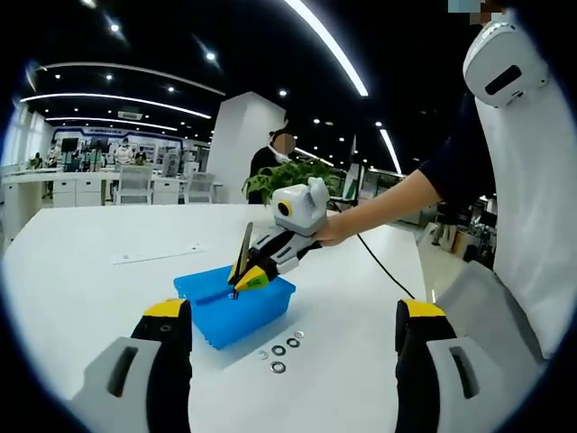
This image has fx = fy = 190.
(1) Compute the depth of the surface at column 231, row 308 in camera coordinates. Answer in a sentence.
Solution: The estimated depth of the surface at column 231, row 308 from the camera is 0.28 metres.
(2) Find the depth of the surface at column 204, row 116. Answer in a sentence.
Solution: The z-distance from the camera to the surface at column 204, row 116 is 4.29 metres.
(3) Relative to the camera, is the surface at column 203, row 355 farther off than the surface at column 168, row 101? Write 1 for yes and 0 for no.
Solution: 0
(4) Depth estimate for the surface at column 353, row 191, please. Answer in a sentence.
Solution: The surface at column 353, row 191 lies at roughly 2.10 metres from the camera.
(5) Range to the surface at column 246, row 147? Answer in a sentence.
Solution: The camera sees the surface at column 246, row 147 at a depth of 3.17 metres.
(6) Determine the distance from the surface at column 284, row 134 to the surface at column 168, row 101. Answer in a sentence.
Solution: From the surface at column 284, row 134 to the surface at column 168, row 101 it is 4.07 metres.
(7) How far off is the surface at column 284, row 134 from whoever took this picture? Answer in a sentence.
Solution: The range from the camera to the surface at column 284, row 134 is 1.60 metres.
